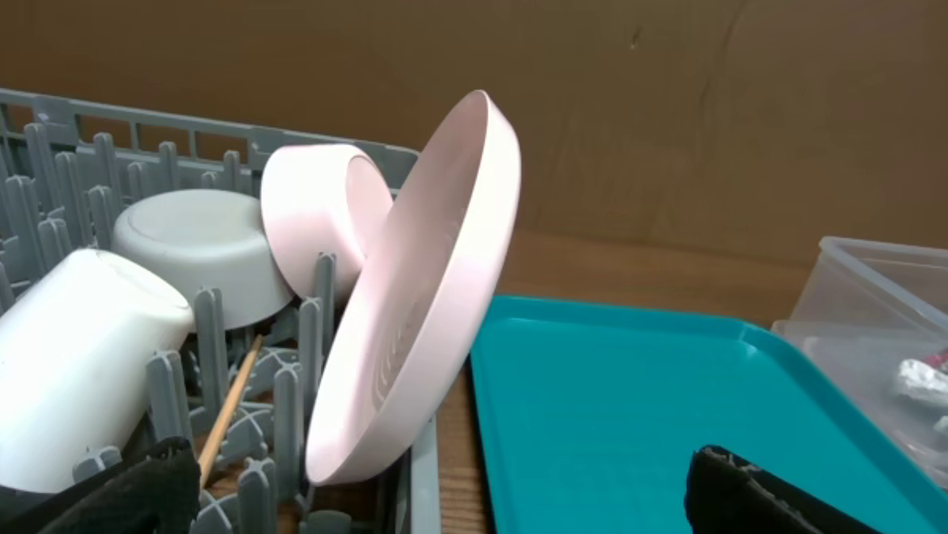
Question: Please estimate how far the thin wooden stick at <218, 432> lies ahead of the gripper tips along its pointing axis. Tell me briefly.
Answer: About 13.0 centimeters, forward only.

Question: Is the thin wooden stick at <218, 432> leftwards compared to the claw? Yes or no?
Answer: yes

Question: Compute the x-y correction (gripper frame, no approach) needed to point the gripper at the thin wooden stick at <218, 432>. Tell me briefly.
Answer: The gripper should go 11.6 centimeters left and 11.0 centimeters down.

